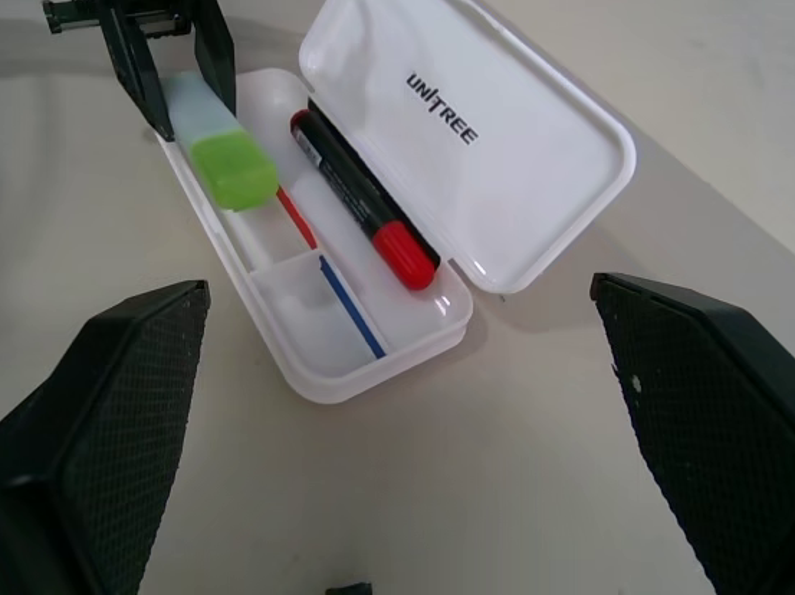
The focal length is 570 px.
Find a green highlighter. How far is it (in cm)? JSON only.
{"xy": [232, 167], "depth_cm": 25.6}
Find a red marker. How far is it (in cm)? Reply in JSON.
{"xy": [388, 234], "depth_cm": 27.4}
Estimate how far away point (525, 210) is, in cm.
24.5
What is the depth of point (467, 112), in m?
0.269
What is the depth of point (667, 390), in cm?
7.8
